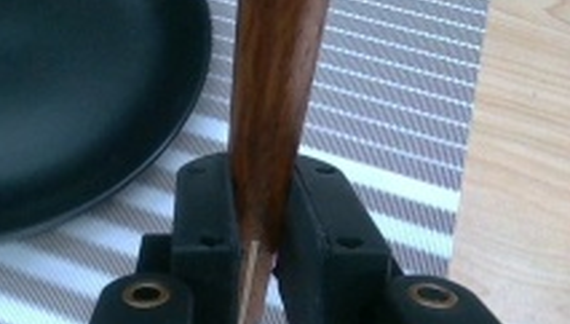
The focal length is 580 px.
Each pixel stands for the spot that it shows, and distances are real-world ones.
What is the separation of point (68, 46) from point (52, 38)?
11mm

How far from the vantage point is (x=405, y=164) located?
0.28 metres

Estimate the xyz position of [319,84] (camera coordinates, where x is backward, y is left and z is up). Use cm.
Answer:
(-30.2, -1.6, 3.9)

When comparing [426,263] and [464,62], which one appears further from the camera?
[464,62]

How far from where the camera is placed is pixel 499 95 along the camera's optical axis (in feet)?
1.02

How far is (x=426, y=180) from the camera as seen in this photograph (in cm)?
28.1

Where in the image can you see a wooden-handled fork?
[279, 30]

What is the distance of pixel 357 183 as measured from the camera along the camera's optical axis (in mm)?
276

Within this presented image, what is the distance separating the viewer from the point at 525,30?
0.33m

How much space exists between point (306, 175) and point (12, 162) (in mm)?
201

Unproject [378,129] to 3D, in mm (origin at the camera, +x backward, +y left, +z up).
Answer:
(-291, -44, 15)

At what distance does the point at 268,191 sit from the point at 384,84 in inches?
8.77

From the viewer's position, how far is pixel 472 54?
0.32 meters

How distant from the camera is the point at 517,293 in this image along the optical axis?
0.26m

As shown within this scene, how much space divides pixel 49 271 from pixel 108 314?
19.3 cm

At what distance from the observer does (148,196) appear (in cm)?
26.1

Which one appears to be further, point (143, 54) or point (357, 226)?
point (143, 54)

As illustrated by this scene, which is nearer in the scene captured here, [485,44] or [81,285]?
[81,285]
